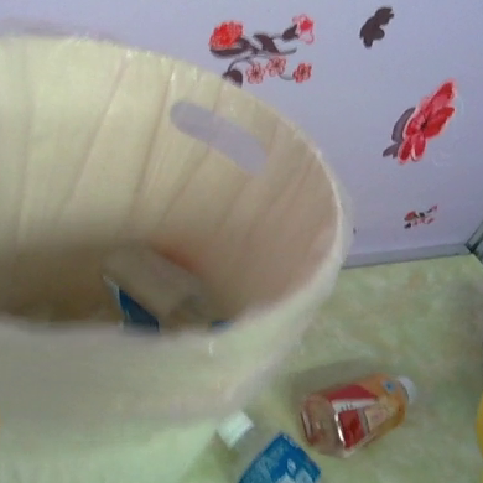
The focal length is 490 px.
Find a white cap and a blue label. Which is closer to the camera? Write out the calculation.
White cap: pixel (238, 426), depth ~ 43.1 cm
Blue label: pixel (282, 476), depth ~ 39.1 cm
Comparison: 39.1 < 43.1
Closer: blue label
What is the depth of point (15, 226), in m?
0.406
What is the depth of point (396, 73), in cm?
54.7
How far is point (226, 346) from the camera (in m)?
0.185
